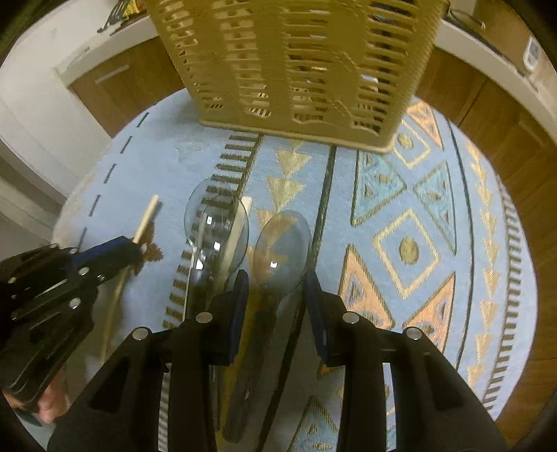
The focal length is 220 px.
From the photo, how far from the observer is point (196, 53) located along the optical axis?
4.18 inches

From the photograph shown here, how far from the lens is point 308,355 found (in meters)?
0.112

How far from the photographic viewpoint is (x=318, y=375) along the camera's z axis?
0.107 metres

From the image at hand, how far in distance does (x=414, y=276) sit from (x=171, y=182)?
202mm

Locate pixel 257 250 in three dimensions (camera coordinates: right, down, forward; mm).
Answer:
(-14, 16, 138)

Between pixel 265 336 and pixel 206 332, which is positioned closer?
pixel 206 332

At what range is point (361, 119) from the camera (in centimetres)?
13.2

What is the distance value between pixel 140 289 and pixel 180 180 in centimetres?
9.5

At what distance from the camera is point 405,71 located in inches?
3.28

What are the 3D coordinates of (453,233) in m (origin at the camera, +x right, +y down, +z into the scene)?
(0.137, 0.006, 0.127)

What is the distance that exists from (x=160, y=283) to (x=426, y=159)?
0.239 m

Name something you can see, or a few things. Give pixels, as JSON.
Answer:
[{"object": "clear spoon", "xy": [282, 243]}]

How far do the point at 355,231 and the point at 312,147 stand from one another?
0.247ft

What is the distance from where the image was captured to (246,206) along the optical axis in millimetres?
150

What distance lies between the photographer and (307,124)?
0.497ft

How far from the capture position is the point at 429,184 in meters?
0.142

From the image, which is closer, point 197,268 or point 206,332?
point 206,332

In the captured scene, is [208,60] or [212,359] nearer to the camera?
[212,359]
